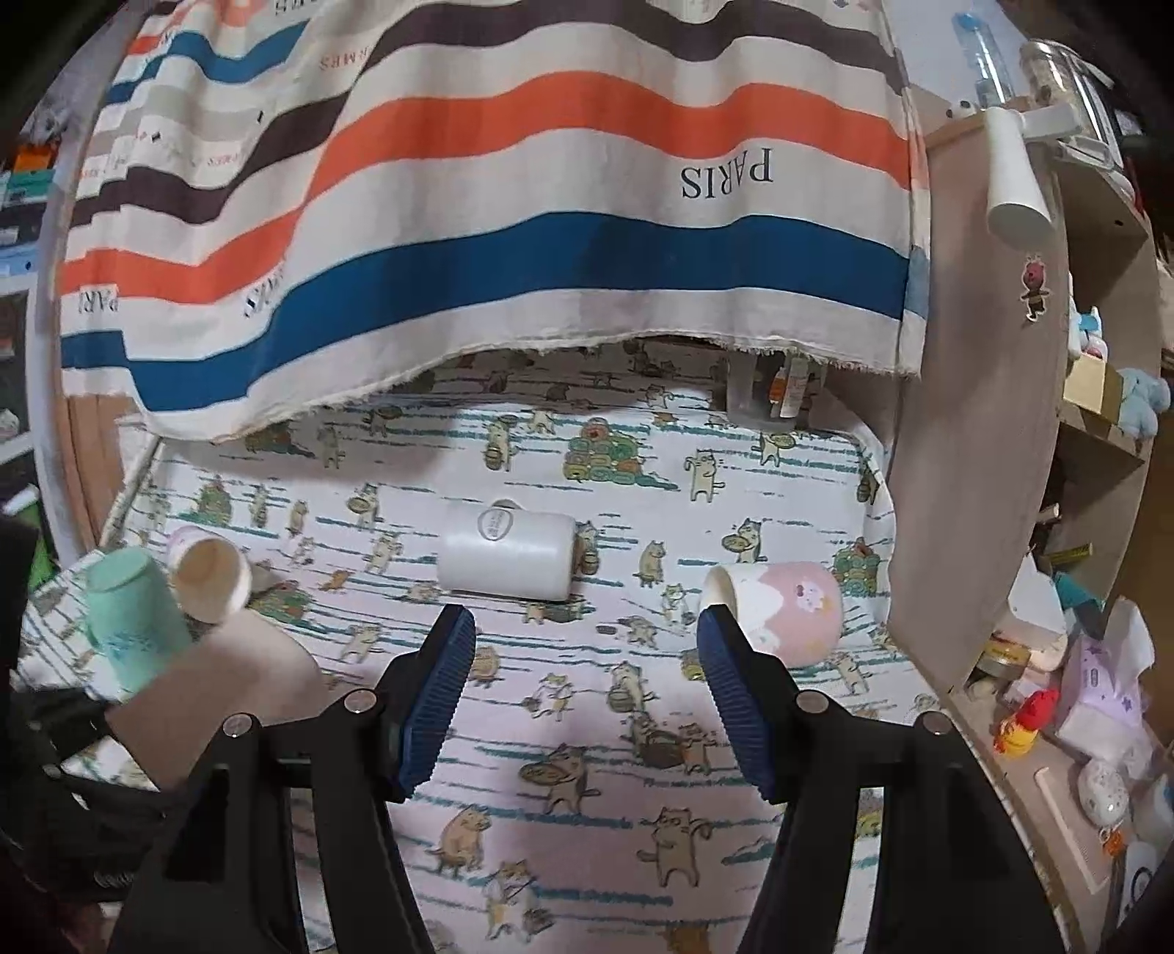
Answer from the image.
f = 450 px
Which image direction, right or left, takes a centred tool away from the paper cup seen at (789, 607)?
Left.
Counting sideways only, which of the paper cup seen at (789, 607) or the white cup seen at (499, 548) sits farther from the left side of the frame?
The paper cup.
